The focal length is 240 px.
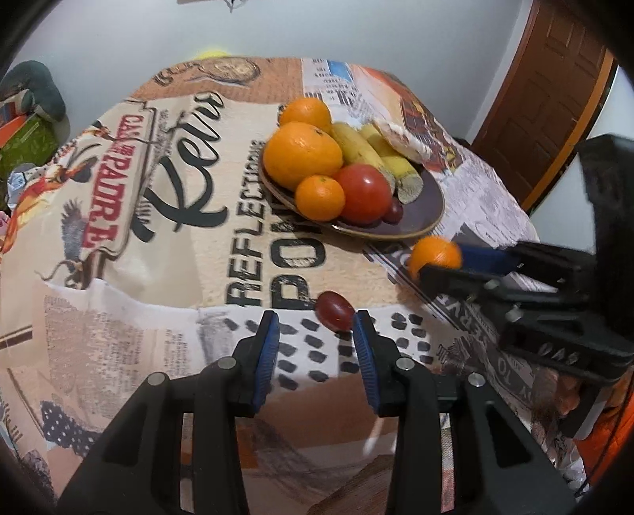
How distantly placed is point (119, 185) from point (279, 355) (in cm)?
21.9

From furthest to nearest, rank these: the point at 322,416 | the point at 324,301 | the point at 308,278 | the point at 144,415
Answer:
the point at 308,278 → the point at 324,301 → the point at 322,416 → the point at 144,415

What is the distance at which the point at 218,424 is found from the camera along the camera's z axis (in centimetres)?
4.7

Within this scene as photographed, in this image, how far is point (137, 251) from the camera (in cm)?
14.8

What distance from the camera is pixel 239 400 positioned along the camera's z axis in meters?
0.061

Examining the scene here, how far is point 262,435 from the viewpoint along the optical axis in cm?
9.9

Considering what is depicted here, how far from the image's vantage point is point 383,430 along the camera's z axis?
108mm

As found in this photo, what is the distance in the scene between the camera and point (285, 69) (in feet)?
1.364

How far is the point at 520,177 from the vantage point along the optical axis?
1.371 m

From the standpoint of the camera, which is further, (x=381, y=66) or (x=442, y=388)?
(x=381, y=66)

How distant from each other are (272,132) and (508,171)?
2.089 meters

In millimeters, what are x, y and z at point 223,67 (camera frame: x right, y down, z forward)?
(-188, -372, 350)

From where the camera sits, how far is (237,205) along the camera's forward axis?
19.3 centimetres

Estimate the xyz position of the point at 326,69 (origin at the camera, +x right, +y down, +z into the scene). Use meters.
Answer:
(0.020, -0.419, 0.434)

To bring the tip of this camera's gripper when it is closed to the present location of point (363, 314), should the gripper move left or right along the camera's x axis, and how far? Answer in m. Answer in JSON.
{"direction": "right", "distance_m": 0.022}

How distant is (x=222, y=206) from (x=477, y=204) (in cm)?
30.6

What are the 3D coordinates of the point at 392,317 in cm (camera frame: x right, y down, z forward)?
(5.2, 4.3, 16.0)

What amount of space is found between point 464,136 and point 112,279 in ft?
8.276

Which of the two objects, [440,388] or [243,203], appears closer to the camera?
[440,388]

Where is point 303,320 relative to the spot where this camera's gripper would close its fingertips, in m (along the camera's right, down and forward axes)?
(-0.009, 0.006, 0.019)

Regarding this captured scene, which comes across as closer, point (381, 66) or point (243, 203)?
point (243, 203)

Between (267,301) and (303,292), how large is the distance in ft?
0.082

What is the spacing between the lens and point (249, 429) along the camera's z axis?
0.330 ft

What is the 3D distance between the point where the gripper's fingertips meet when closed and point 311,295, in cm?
3.2

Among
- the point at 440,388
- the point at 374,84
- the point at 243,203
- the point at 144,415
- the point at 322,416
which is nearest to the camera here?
the point at 144,415

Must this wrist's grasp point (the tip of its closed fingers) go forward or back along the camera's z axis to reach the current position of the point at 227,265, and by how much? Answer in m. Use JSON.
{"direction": "forward", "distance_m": 0.030}

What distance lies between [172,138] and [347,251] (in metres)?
0.231
